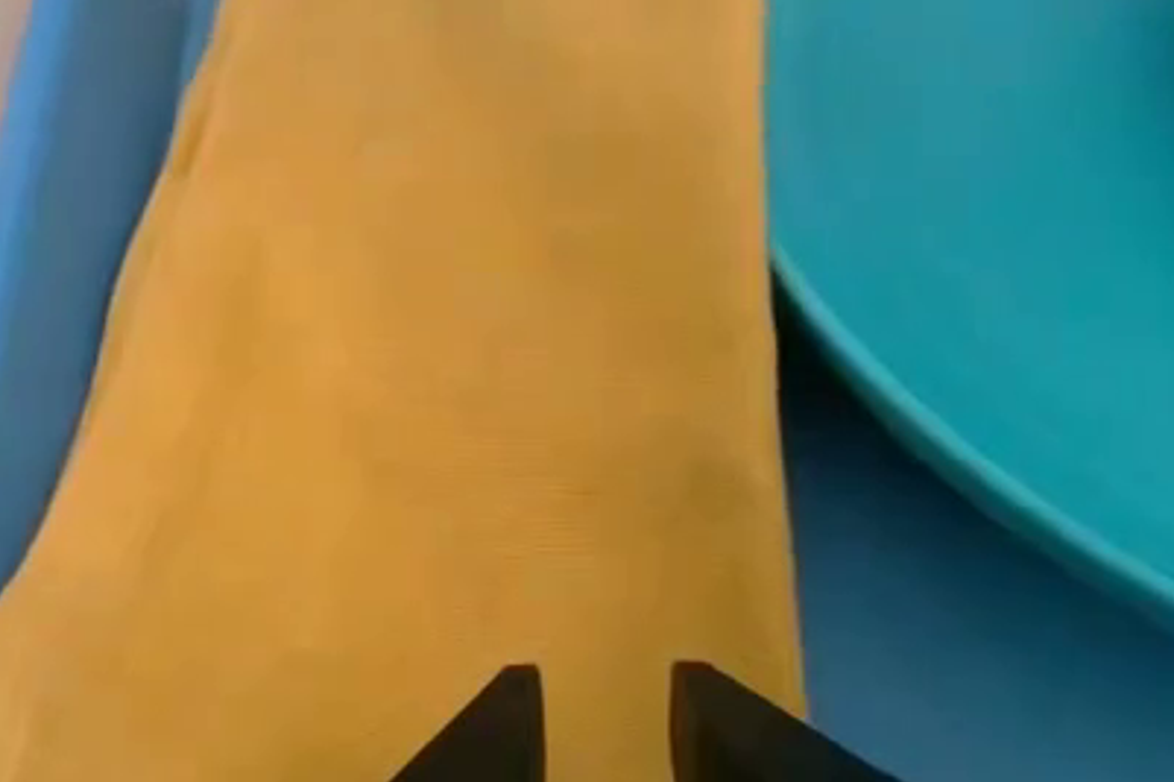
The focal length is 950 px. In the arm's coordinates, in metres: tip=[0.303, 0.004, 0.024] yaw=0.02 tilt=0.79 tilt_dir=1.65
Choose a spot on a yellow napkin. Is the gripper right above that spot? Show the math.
Yellow napkin: at (420, 484)
Where the gripper would land: (594, 721)
Error right in the image ~ -0.024 m
Error up in the image ~ 0.034 m
Image right, in the arm's axes = (cos(yaw), sin(yaw)) = (cos(0.02), sin(0.02)) = (1.000, 0.020)
Image up, in the arm's axes = (-sin(yaw), cos(yaw)) = (-0.020, 1.000)
Move = error right * image right + error up * image up = -0.024 * (1.000, 0.020) + 0.034 * (-0.020, 1.000) = (-0.025, 0.034) m
Goal = tip + move = (0.303, 0.004) + (-0.025, 0.034) = (0.278, 0.038) m
Length of the move = sqrt((-0.025)**2 + 0.034**2) = 0.042 m
Lined up (within 0.02 m)? 0.042 >= 0.02, so no
